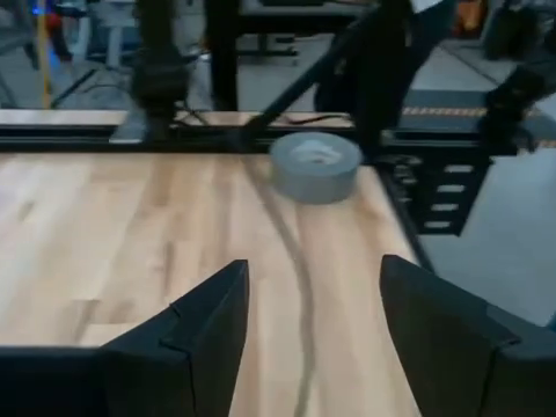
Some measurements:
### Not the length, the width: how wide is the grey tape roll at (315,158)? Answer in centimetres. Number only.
12.4

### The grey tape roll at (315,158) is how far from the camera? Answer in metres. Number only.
0.569

